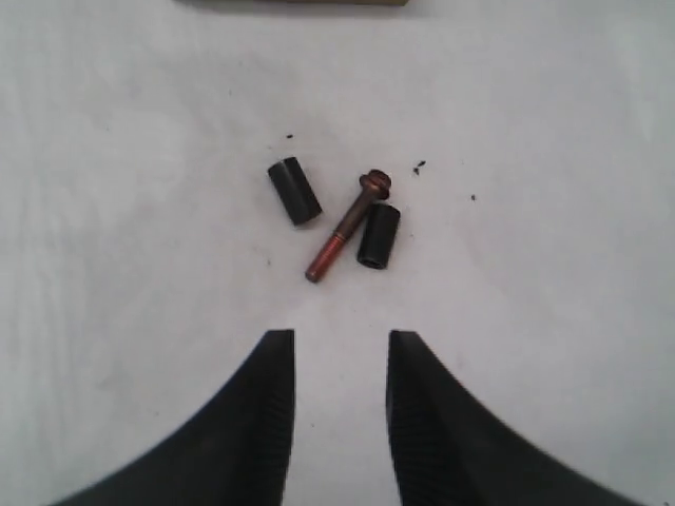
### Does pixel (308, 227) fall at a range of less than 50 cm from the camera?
Yes.

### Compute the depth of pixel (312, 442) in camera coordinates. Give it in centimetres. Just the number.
26.1

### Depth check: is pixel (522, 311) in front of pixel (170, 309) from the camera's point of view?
No.

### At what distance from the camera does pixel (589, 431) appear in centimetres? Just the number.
31.6

